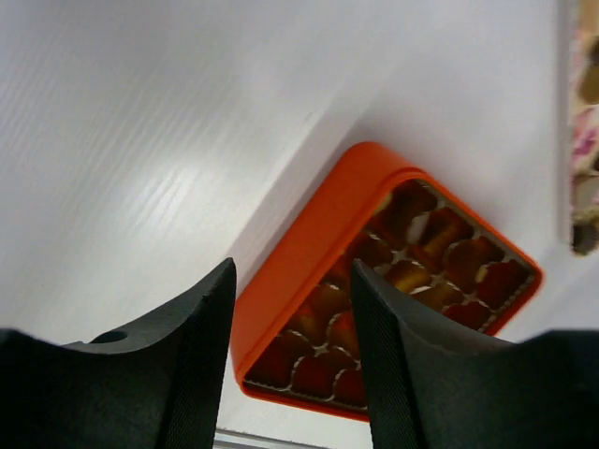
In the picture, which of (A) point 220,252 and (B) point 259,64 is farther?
(A) point 220,252

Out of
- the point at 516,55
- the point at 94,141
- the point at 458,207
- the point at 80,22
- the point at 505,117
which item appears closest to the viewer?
the point at 80,22

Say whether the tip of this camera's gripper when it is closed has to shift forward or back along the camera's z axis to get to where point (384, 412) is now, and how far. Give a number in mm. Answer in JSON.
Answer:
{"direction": "back", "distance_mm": 63}

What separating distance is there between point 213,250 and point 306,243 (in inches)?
2.55

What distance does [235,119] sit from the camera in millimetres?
213

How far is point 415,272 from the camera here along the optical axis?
0.25m

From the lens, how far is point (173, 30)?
0.18 m

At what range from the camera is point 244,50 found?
0.20 metres

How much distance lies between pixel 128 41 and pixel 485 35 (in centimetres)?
21.3

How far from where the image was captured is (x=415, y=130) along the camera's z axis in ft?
0.83

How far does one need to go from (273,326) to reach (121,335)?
15.1 cm

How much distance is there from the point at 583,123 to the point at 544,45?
0.271ft

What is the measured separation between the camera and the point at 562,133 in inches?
11.33

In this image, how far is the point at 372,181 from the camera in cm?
20.8

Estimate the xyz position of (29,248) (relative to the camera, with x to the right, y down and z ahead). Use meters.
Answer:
(-0.159, 0.013, 0.213)

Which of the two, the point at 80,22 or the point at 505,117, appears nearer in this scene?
the point at 80,22

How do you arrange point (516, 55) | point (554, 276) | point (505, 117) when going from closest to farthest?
point (516, 55), point (505, 117), point (554, 276)

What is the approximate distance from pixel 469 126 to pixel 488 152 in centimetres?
3.1

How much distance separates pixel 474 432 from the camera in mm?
50

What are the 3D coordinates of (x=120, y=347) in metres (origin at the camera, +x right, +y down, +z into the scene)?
(-0.033, 0.022, 0.067)

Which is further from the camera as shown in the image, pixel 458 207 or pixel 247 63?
pixel 458 207

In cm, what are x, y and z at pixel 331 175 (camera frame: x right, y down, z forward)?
(2.1, -3.4, 24.4)

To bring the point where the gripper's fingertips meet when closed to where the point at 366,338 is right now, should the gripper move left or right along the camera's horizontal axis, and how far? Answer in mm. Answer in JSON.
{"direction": "right", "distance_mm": 23}

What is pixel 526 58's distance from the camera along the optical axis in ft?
0.82

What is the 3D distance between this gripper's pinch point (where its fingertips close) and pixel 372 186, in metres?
0.08

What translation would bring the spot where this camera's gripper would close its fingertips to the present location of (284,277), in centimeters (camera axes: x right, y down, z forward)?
(-0.7, 1.5, 8.8)
